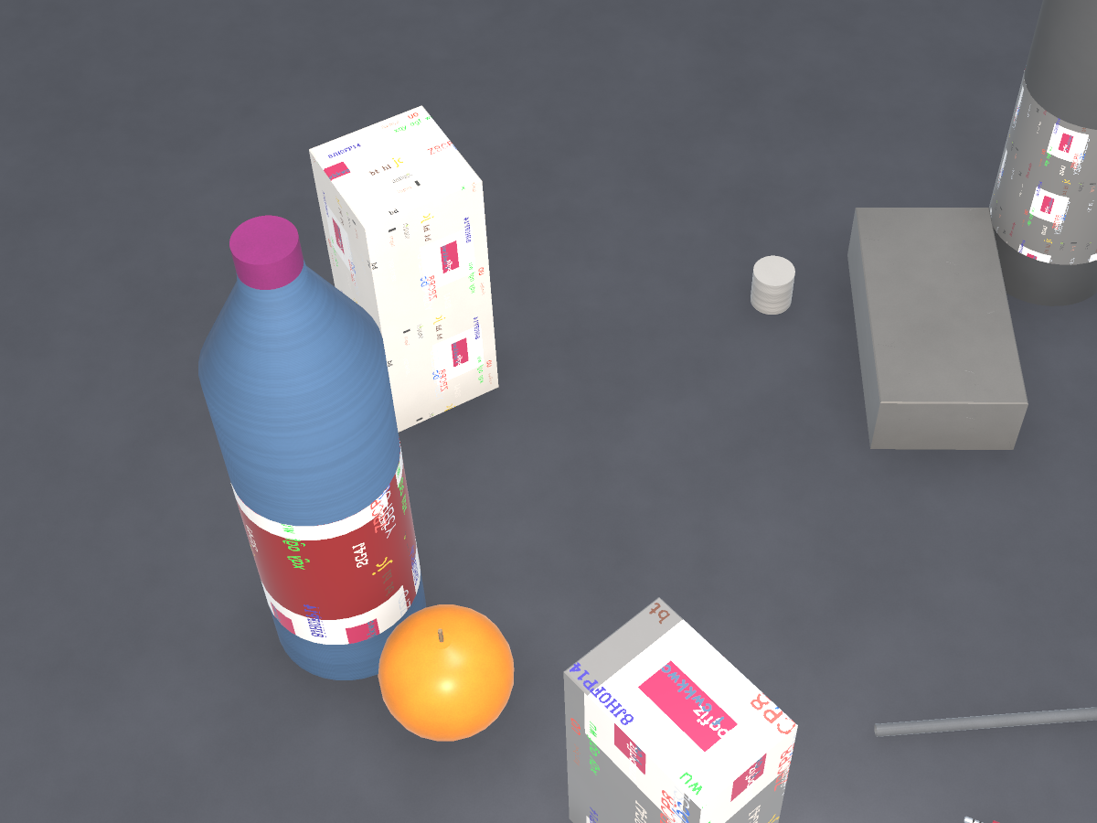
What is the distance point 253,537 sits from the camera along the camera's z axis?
829 mm

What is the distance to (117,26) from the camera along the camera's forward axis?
4.236 feet

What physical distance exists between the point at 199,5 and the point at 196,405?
0.42 metres

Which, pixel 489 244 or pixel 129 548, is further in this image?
pixel 489 244

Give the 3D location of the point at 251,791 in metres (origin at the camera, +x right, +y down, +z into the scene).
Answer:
(-0.161, 0.207, 0.876)

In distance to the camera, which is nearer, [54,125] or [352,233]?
[352,233]

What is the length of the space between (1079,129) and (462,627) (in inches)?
18.59

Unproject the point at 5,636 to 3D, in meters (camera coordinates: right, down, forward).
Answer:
(-0.317, 0.132, 0.941)

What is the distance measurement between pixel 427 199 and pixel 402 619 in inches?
9.21

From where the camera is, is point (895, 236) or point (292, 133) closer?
point (895, 236)

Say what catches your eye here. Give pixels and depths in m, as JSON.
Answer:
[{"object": "box", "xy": [412, 257], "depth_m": 0.919}, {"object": "bottle", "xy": [312, 454], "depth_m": 0.751}]

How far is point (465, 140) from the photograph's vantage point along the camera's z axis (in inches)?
47.10

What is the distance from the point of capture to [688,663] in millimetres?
736

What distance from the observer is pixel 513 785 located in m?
0.87

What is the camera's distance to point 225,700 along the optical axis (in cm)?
91.1

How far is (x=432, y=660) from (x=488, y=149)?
1.549ft

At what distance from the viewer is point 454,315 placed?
0.97m

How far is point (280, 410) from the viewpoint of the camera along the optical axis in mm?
731
